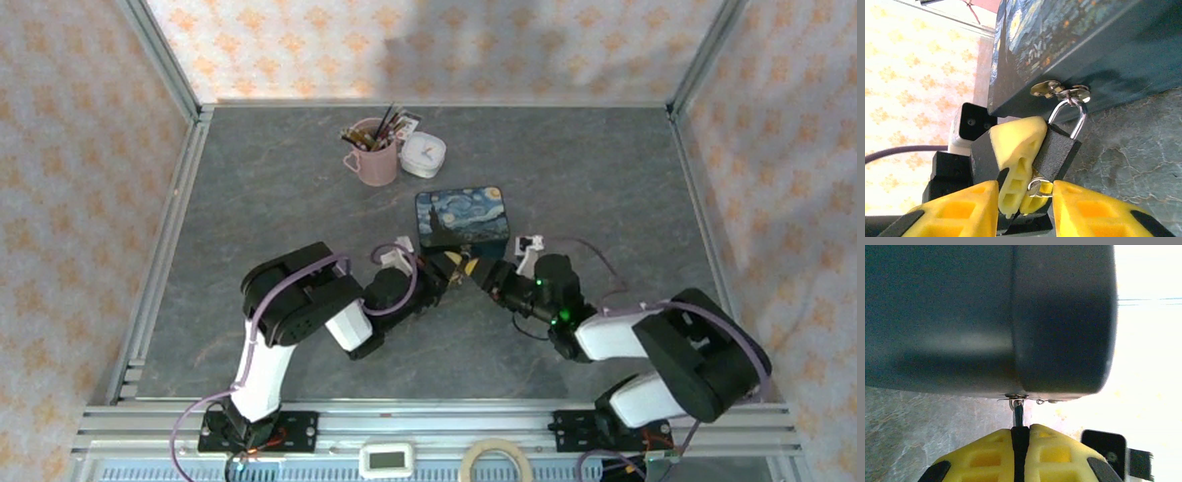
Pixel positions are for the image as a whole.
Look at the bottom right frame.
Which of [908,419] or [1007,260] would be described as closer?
[1007,260]

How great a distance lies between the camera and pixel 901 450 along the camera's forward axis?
9.2 cm

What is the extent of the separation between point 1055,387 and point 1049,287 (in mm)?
29

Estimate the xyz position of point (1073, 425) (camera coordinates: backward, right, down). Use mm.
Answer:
(-628, 170, 198)

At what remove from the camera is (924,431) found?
10.9cm

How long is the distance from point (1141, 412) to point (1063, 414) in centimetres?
23.9

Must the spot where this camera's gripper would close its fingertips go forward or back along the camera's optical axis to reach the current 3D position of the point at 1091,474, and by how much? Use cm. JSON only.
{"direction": "back", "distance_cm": 4.0}

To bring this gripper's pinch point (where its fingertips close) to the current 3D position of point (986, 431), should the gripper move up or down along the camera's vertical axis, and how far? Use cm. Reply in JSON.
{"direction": "down", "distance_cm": 3.8}

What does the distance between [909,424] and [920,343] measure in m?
0.064

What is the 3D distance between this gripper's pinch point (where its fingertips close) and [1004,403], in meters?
0.181

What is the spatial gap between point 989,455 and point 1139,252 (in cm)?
66.9

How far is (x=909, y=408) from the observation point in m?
0.097

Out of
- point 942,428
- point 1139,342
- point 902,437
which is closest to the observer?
point 902,437

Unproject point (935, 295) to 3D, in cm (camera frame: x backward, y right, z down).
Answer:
(-4.9, -2.2, -1.7)

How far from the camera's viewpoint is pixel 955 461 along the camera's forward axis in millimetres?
61

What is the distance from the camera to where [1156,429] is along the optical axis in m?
0.585

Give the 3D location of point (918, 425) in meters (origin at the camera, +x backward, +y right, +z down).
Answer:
(-0.104, -0.055, 0.033)

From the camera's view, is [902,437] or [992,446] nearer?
[992,446]

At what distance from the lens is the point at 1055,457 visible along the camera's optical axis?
71 millimetres

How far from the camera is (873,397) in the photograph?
0.254ft

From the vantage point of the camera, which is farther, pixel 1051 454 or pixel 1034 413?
pixel 1034 413

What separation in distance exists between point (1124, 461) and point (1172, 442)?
55.3cm

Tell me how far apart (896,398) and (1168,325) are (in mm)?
831

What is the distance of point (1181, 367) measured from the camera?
0.627 meters

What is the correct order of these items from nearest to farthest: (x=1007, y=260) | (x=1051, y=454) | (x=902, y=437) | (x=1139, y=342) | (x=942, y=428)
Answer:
(x=1007, y=260) < (x=1051, y=454) < (x=902, y=437) < (x=942, y=428) < (x=1139, y=342)

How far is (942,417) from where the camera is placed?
0.410 ft

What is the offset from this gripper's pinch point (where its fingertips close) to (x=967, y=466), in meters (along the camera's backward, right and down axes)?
(0.034, -0.018, -0.003)
